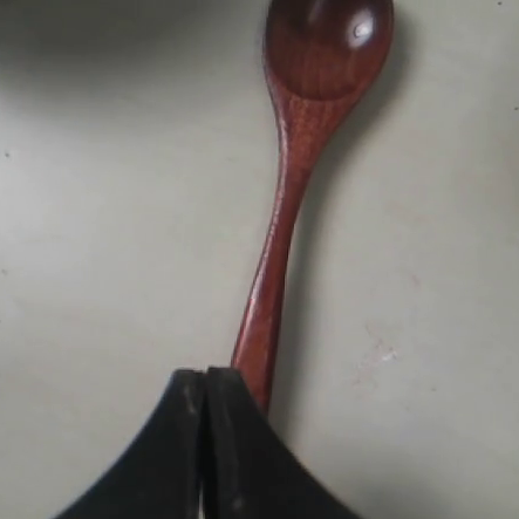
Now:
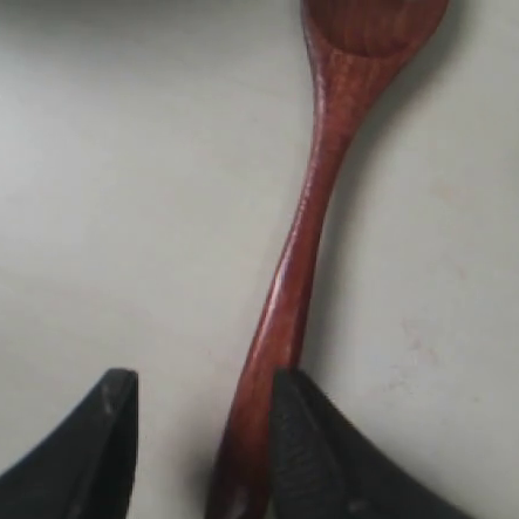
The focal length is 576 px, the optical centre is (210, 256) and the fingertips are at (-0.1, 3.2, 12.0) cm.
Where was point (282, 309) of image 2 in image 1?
[258, 320]
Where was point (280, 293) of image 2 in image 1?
[256, 305]
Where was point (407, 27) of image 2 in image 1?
[355, 72]
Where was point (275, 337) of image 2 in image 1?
[254, 344]
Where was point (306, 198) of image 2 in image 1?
[274, 224]
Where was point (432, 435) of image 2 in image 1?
[397, 422]
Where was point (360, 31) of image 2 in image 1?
[316, 77]
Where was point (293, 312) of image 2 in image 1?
[268, 321]
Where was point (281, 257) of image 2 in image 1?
[256, 274]
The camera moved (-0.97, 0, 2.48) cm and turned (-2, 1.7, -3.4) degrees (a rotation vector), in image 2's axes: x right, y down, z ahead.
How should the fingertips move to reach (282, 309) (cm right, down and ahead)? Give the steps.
Same point in image 1: (258, 320)
Lens distortion: small
Corrected for the turn = (258, 320) rotated by (2, -1.7, 3.4) degrees = (237, 302)
Disparity in x = 237 - 282 = -45 px
Pixels from centre = 237 - 210 = 27 px
Depth = (focal length * move right - pixels from centre * move ahead) / disparity = (576 * (-0.97) - 27 * 2.48) / (-45) = (-558.72 - 66.96) / (-45) = -625.68 / (-45) = 13.9 cm
Right of the camera = (x - centre x) * depth / focal length = (282 - 210) * 13.9 / 576 = 1.7 cm
Down from the camera = (y - centre y) * depth / focal length = (309 - 256) * 13.9 / 576 = 1.3 cm
From the fingertips = (right, down, depth) - fingertips = (1.7, 1.3, 13.9) - (-0.1, 3.2, 12.0) = (1.8, -1.9, 1.9) cm
Would closing now pinch that exact spot? no
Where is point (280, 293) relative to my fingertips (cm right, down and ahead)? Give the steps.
Same point in image 1: (256, 305)
Lens distortion: small
Corrected for the turn = (256, 305) rotated by (2, -1.7, 3.4) degrees = (236, 287)
Disparity in x = 236 - 280 = -44 px
Pixels from centre = 236 - 210 = 26 px
Depth = (focal length * move right - pixels from centre * move ahead) / disparity = (576 * (-0.97) - 26 * 2.48) / (-44) = (-558.72 - 64.48) / (-44) = -623.2 / (-44) = 14.2 cm
Right of the camera = (x - centre x) * depth / focal length = (280 - 210) * 14.2 / 576 = 1.7 cm
Down from the camera = (y - centre y) * depth / focal length = (293 - 256) * 14.2 / 576 = 0.9 cm
From the fingertips = (right, down, depth) - fingertips = (1.7, 0.9, 14.2) - (-0.1, 3.2, 12.0) = (1.8, -2.3, 2.2) cm
Would closing now pinch that exact spot? no
